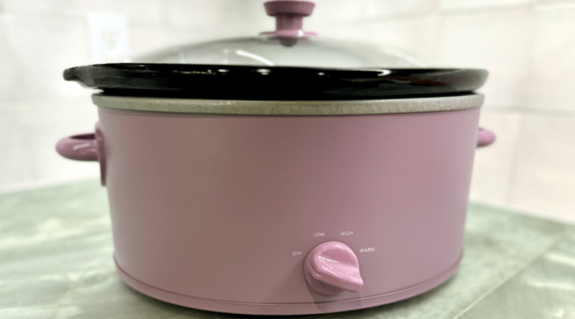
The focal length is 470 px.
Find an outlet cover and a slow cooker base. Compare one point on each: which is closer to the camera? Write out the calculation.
Outlet cover: at (108, 38), depth: about 90.1 cm
Slow cooker base: at (286, 307), depth: about 41.7 cm
Depths: 41.7 < 90.1
Closer: slow cooker base
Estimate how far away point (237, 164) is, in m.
0.39
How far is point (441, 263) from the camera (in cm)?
46.7
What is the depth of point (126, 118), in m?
0.42
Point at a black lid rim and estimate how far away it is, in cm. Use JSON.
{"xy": [275, 82], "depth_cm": 36.5}
